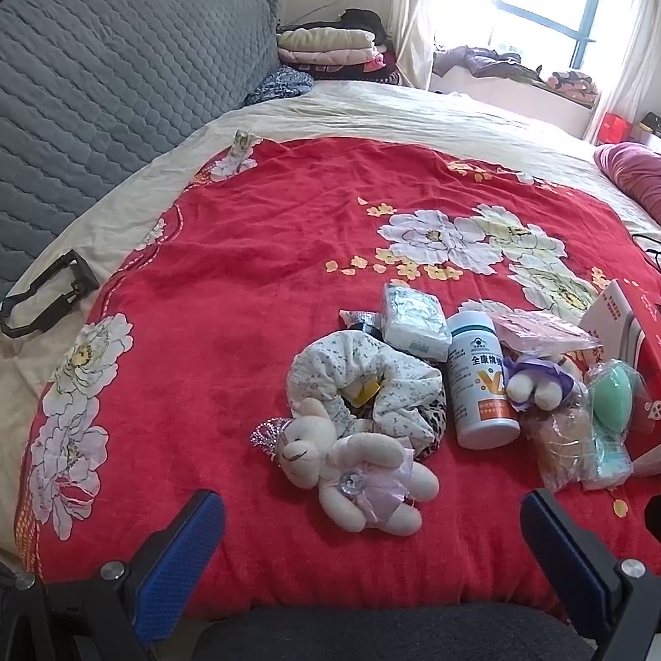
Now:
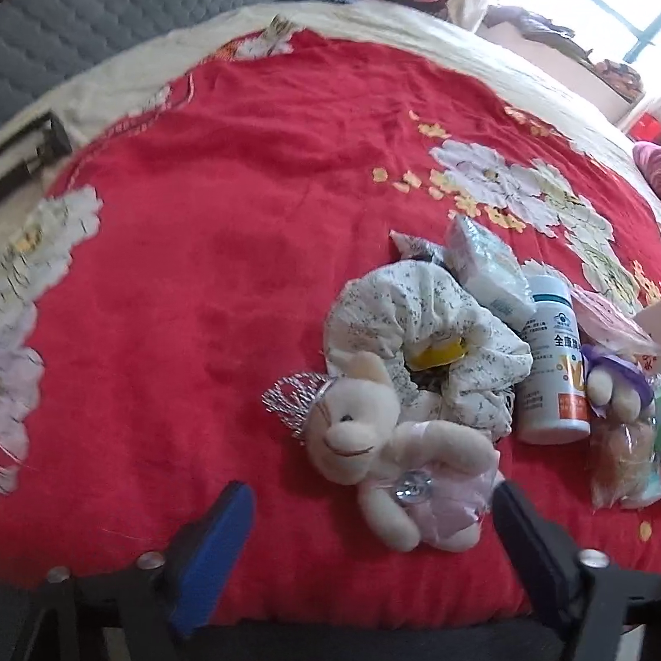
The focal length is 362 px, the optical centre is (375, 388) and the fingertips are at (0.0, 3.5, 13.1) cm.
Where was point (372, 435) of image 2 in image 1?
[311, 447]
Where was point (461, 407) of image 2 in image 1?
[381, 423]
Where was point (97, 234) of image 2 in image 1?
[133, 349]
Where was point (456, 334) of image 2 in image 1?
[372, 374]
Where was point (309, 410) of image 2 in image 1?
[276, 440]
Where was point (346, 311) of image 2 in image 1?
[295, 375]
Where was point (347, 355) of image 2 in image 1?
[298, 403]
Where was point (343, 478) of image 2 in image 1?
[305, 483]
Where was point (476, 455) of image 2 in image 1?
[385, 452]
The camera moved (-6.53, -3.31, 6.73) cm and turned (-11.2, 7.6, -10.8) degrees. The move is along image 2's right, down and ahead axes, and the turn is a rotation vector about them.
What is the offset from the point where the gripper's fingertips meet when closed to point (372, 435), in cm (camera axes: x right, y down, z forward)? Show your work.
In image 1: (311, 447)
Lens distortion: small
Without the rotation = (311, 447) rotated by (11.2, -7.6, 10.8) degrees = (257, 359)
Shift in x = 257 - 372 = -115 px
Pixels from centre = 257 - 375 = -118 px
Depth = (focal length * move right - pixels from centre * move ahead) / shift = (362 * (-6.53) - (-118) * 6.73) / (-115) = (-2363.86 - (-794.14)) / (-115) = -1569.72 / (-115) = 13.6 cm
Right of the camera = (x - centre x) * depth / focal length = (372 - 375) * 13.6 / 362 = -0.1 cm
Down from the camera = (y - centre y) * depth / focal length = (435 - 388) * 13.6 / 362 = 1.8 cm
From the fingertips = (right, down, depth) - fingertips = (-0.1, 1.8, 13.6) - (0.0, 3.5, 13.1) = (-0.1, -1.7, 0.5) cm
Between the fingers? maybe
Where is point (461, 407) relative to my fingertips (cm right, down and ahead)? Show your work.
In image 1: (381, 423)
Lens distortion: small
Without the rotation = (381, 423) rotated by (11.2, -7.6, 10.8) degrees = (333, 348)
Shift in x = 333 - 461 = -128 px
Pixels from centre = 333 - 375 = -42 px
Depth = (focal length * move right - pixels from centre * move ahead) / shift = (362 * (-6.53) - (-42) * 6.73) / (-128) = (-2363.86 - (-282.66)) / (-128) = -2081.2 / (-128) = 16.3 cm
Right of the camera = (x - centre x) * depth / focal length = (461 - 375) * 16.3 / 362 = 3.9 cm
Down from the camera = (y - centre y) * depth / focal length = (407 - 388) * 16.3 / 362 = 0.9 cm
From the fingertips = (right, down, depth) - fingertips = (3.9, 0.9, 16.3) - (0.0, 3.5, 13.1) = (3.9, -2.6, 3.2) cm
Between the fingers? no
